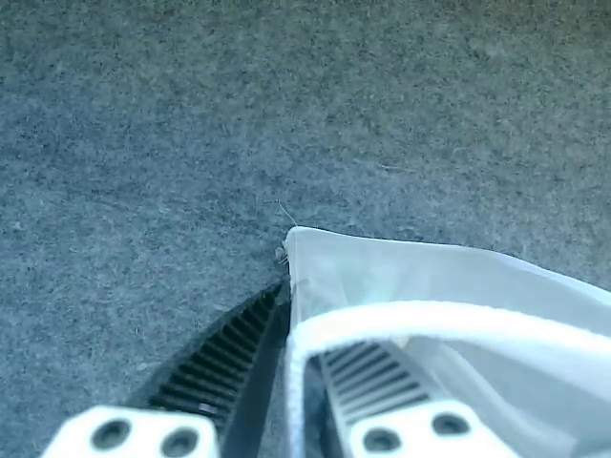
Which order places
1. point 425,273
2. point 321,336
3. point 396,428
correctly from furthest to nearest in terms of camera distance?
1. point 425,273
2. point 321,336
3. point 396,428

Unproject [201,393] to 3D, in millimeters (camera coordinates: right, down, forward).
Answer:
(-20, 34, 86)

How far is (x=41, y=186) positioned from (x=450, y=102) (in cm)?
22.9

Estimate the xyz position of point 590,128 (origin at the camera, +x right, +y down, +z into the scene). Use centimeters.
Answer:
(16.9, -5.5, 25.3)

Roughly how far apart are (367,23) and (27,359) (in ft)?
0.85

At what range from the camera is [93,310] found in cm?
22.9

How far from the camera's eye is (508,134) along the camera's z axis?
0.816ft

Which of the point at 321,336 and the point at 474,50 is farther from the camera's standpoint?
the point at 474,50

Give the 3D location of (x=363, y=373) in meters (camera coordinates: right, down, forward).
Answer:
(0.014, 0.034, 0.097)

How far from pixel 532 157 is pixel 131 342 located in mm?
245

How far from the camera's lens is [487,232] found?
0.25 meters

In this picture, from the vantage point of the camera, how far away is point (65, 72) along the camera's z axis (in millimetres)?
233

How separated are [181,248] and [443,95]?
0.17 meters

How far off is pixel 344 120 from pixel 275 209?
63mm

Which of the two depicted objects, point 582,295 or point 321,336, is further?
point 582,295

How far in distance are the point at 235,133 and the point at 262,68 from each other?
39mm

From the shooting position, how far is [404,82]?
0.25 metres

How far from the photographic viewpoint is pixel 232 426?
0.259 ft

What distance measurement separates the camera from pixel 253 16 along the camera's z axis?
24.1cm

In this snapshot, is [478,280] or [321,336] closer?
[321,336]

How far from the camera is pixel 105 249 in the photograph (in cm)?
23.1

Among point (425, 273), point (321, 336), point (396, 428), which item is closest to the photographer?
point (396, 428)

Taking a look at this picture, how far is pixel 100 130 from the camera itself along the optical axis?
0.765ft
